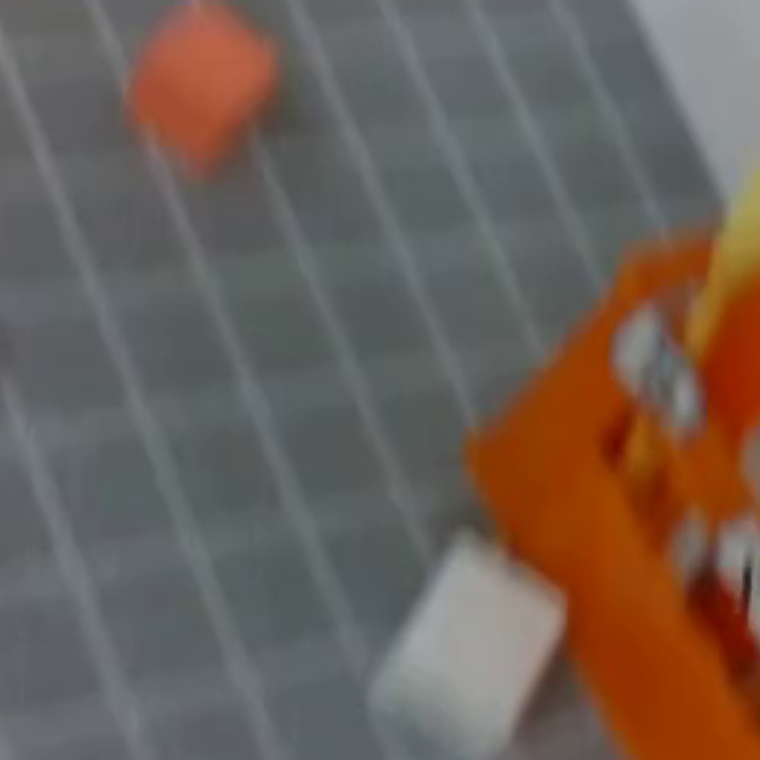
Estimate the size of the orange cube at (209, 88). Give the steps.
Actual size ≈ 4.2 cm
Endpoints: (150, 44), (251, 119)
Apparent size = √((251 − 150)² + (119 − 44)²) = 126 px
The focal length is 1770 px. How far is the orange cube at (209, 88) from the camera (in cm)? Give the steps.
Depth = focal length × actual size ÷ apparent size = 1770 × 4.2 ÷ 126 = 59.0 cm
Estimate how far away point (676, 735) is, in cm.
58.2
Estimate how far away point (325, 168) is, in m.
0.635
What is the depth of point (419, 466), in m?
0.606
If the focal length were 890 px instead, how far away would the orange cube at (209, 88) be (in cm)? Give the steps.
Depth = focal length × actual size ÷ apparent size = 890 × 4.2 ÷ 126 = 29.7 cm
